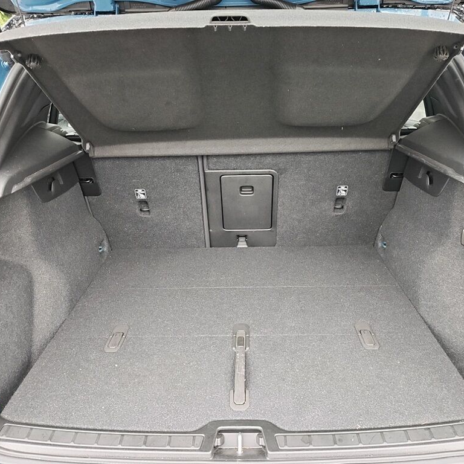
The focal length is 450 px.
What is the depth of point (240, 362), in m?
1.069
